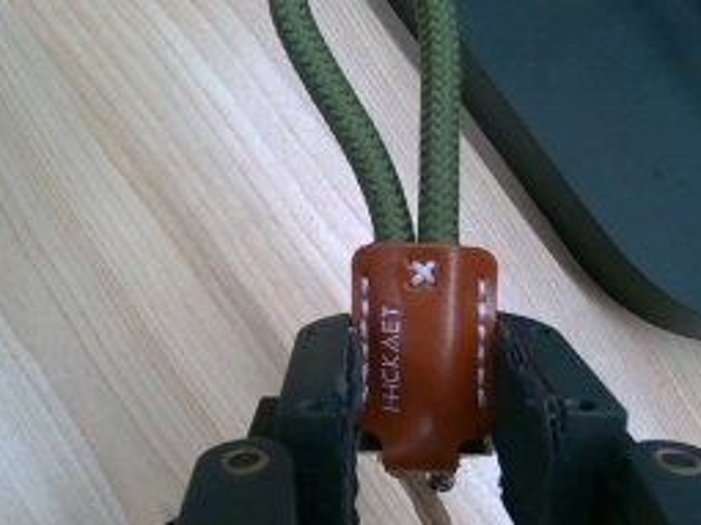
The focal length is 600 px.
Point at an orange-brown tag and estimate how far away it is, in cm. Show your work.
Pixel: (424, 281)
Endpoints: (424, 246), (424, 471)
Apparent size = 471 - 246 = 225 px
Real size ≈ 3.6 cm
Depth = focal length · real size / apparent size = 600 · 3.6 / 225 = 9.6 cm
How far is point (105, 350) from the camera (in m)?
0.223
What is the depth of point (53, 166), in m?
0.231
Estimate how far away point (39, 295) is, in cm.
22.4
